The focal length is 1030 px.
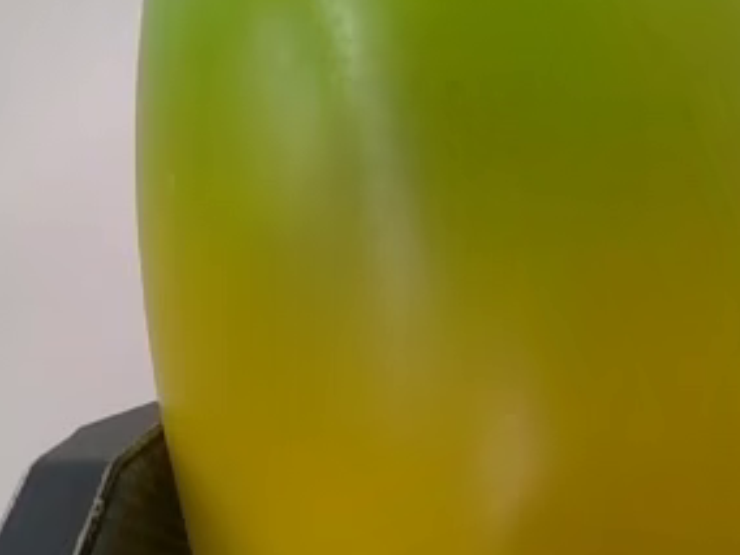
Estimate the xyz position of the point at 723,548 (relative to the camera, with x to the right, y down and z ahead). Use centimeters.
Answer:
(2.1, 1.6, 6.1)

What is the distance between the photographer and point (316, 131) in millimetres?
62

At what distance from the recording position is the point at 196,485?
0.234 feet

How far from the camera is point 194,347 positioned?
0.224ft

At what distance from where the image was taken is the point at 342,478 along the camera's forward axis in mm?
63

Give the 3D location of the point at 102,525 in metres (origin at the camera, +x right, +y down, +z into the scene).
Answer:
(-0.018, 0.017, 0.068)

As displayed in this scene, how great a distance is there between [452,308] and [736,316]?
16 millimetres

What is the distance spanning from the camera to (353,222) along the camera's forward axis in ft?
0.201

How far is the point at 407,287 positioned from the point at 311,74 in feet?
0.046

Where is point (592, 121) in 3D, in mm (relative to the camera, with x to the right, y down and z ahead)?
(13, -9, 59)

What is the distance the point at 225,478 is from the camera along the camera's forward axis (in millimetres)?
68

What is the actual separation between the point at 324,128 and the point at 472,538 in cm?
2.6

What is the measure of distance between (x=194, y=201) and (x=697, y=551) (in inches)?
1.50

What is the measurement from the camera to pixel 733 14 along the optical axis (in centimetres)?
6.1

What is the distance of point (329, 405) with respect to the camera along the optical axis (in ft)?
0.205

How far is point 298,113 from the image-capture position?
0.063 m

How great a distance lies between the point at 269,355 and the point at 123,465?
17mm
